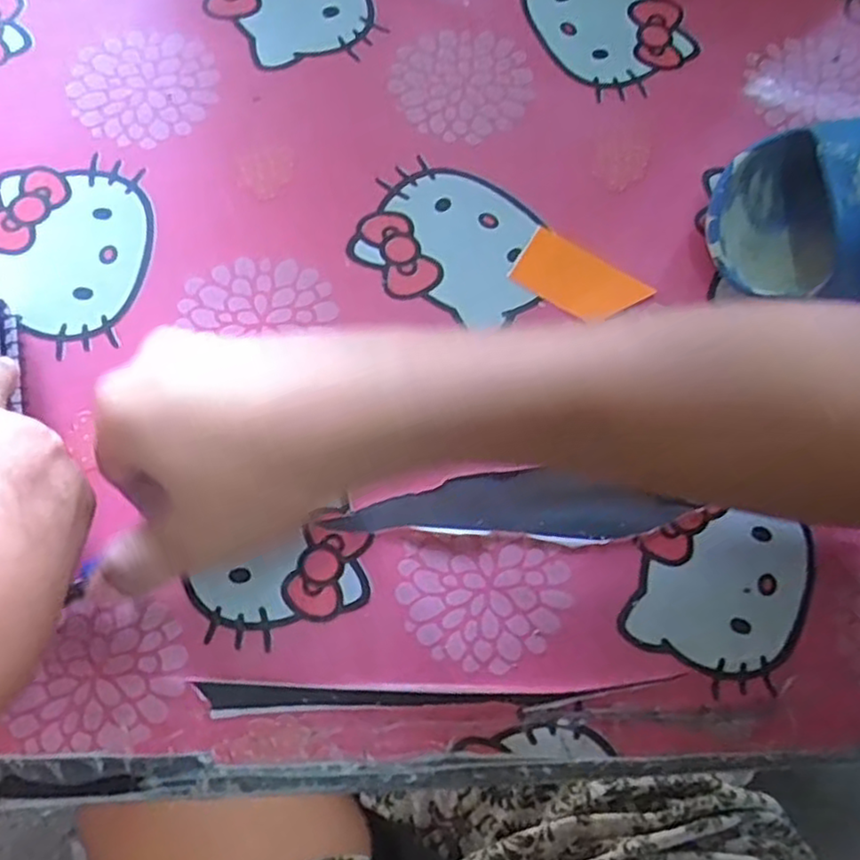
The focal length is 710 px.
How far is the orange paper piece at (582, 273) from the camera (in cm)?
31.4
